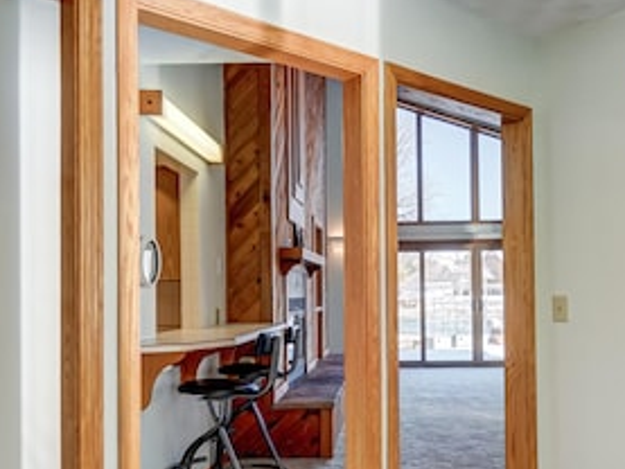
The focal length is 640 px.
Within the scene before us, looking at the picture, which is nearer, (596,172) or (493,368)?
(596,172)

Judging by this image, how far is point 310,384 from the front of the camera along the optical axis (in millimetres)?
5748

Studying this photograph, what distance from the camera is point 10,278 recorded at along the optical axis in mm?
2693

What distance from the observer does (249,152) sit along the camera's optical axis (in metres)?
5.19

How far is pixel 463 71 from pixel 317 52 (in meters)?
0.78

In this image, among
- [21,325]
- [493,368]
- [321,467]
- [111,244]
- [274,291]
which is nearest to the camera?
[111,244]

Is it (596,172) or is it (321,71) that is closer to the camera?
(321,71)

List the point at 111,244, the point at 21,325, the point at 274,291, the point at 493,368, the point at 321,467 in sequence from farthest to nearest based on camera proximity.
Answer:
the point at 493,368
the point at 274,291
the point at 321,467
the point at 21,325
the point at 111,244

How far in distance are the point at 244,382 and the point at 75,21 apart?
227cm

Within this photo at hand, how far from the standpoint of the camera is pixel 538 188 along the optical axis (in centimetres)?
290

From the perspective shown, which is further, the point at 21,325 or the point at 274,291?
the point at 274,291

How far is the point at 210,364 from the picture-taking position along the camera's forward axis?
4.51 meters

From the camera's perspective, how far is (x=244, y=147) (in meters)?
5.20

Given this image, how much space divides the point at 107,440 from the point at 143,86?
235cm

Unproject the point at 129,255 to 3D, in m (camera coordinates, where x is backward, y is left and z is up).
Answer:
(-1.75, 0.46, -0.06)

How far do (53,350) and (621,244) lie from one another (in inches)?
95.0

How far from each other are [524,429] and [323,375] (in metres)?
3.85

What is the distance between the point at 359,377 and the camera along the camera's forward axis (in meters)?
2.22

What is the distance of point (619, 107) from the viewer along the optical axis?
265cm

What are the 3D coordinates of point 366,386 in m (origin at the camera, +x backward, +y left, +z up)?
(-2.20, -0.20, -0.54)

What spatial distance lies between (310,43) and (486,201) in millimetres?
9575

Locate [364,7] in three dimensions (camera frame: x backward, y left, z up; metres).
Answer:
(-2.36, -0.20, 0.81)

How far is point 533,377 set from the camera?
2769 millimetres
